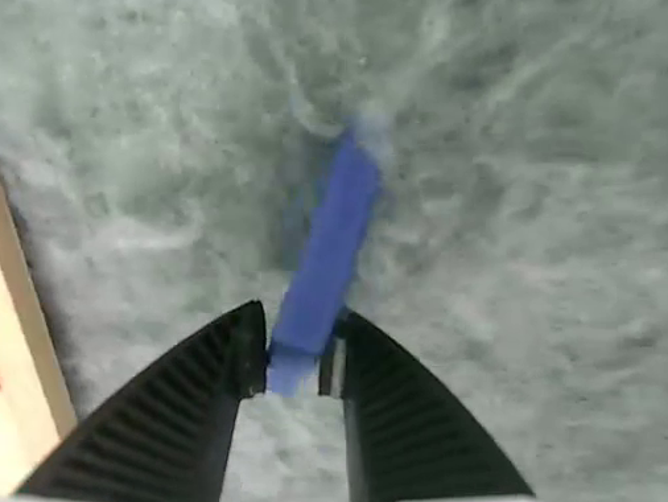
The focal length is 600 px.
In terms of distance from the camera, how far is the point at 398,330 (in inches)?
5.49

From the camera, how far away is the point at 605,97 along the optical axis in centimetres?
11.4

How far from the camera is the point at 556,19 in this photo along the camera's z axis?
108mm

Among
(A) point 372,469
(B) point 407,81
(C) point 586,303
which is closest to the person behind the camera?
(A) point 372,469

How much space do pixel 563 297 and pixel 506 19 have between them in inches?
2.42

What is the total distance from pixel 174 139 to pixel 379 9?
0.047m

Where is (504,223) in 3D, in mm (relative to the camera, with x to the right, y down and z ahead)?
(35, -6, 127)

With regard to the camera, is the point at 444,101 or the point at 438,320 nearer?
the point at 444,101

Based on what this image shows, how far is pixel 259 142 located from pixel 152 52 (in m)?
0.026

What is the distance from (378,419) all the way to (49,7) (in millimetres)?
93

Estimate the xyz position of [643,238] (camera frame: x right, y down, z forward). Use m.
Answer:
(0.064, -0.003, 0.128)

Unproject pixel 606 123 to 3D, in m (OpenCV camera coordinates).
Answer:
(0.052, -0.024, 0.117)

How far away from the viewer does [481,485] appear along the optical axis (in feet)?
0.278

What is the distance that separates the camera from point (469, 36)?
109 millimetres

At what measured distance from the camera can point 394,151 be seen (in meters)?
0.119

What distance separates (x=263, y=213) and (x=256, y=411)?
0.178ft

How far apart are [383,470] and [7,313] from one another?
8.7 cm

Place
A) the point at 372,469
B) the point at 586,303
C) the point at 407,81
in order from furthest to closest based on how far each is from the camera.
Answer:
the point at 586,303 > the point at 407,81 > the point at 372,469

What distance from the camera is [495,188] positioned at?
123 millimetres

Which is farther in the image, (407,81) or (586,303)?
(586,303)

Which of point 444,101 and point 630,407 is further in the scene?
point 630,407

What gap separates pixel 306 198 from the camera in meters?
0.124

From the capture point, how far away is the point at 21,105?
0.374 feet
